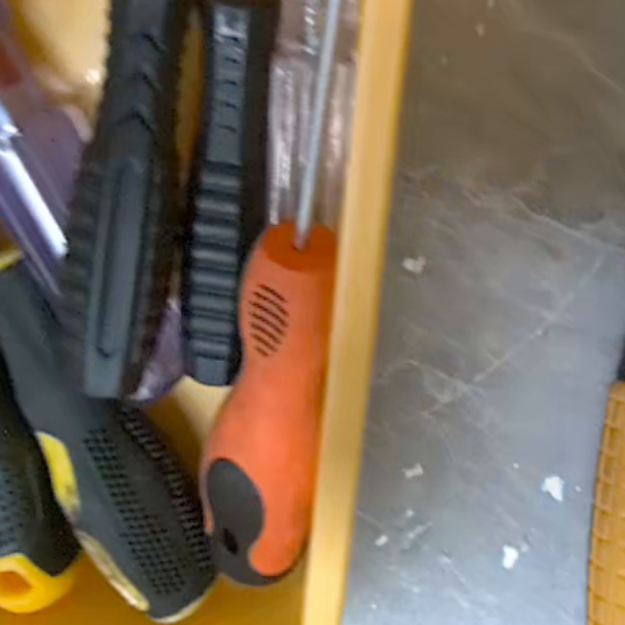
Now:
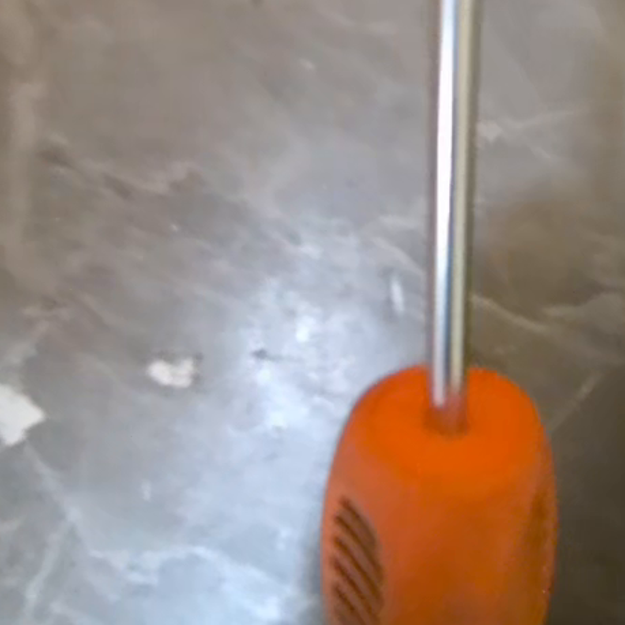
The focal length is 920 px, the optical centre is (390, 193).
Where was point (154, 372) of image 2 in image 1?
[405, 256]
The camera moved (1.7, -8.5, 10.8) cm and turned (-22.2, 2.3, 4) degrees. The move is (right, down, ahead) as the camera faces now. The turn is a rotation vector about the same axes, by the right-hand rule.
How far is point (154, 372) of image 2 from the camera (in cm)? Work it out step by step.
Match in image 1: (405, 256)
Lens distortion: small, but non-square pixels can throw off triangulation
Depth: about 9.4 cm
